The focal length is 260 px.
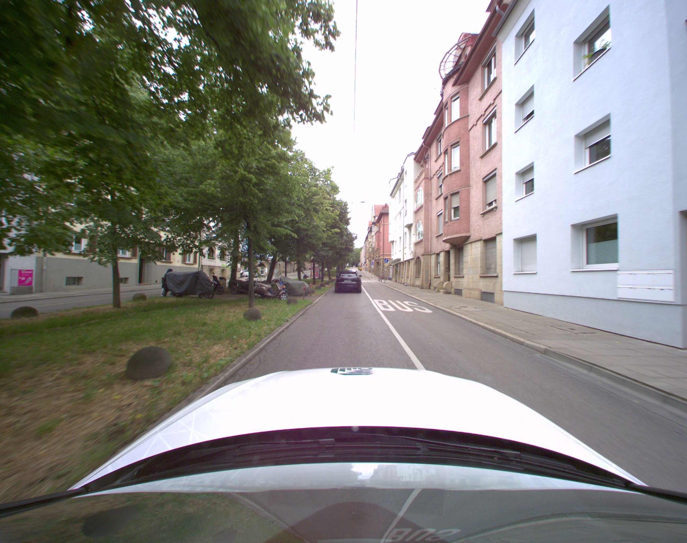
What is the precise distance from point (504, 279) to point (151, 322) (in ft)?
41.5

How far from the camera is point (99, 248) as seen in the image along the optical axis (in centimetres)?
765

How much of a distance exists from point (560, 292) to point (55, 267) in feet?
86.0

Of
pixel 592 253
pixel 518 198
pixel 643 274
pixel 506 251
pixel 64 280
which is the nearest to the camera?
pixel 643 274

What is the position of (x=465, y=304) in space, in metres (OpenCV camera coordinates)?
(5.60, 1.62, 12.28)

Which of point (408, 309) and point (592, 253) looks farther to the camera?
point (408, 309)

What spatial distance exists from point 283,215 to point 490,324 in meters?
7.34

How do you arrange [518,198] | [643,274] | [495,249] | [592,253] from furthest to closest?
[495,249] → [518,198] → [592,253] → [643,274]

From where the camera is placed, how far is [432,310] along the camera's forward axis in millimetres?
11124

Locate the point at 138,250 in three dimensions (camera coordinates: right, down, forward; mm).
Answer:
(-8503, -784, 10427)

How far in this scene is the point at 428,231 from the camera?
23481mm

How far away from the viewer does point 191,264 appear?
29.4 metres

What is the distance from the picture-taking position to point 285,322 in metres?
7.46

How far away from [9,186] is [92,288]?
17673mm

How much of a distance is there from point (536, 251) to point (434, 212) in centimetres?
1397

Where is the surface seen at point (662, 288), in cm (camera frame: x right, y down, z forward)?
(681, 40, 557)

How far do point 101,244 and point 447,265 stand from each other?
1934 cm

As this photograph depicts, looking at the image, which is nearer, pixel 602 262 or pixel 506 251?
pixel 602 262

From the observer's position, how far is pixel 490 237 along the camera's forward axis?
13.4 m

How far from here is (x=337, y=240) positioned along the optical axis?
26375 millimetres

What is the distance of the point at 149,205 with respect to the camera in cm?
492

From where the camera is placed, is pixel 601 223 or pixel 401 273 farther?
pixel 401 273

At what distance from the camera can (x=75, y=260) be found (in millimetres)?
17157
